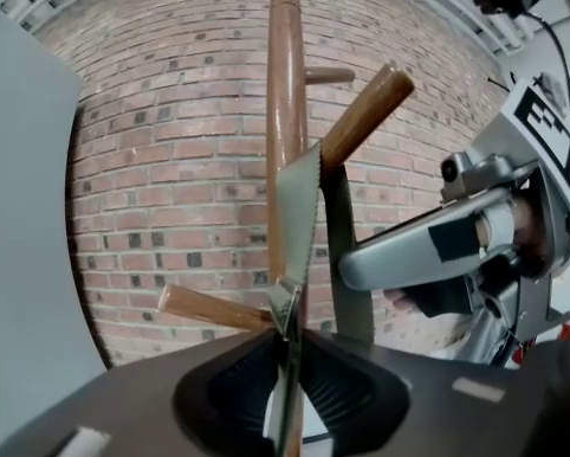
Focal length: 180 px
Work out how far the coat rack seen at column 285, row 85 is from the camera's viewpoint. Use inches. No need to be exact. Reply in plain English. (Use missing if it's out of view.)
The coat rack seen at column 285, row 85 lies at roughly 5 inches from the camera.
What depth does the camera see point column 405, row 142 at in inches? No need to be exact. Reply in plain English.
From the viewpoint of this photo, point column 405, row 142 is 20 inches away.
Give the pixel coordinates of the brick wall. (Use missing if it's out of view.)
column 173, row 180
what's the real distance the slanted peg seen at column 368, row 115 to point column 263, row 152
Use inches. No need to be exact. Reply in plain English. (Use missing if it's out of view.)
The distance of the slanted peg seen at column 368, row 115 from point column 263, row 152 is about 16 inches.
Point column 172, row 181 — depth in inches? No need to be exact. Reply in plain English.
Point column 172, row 181 sits 17 inches from the camera.
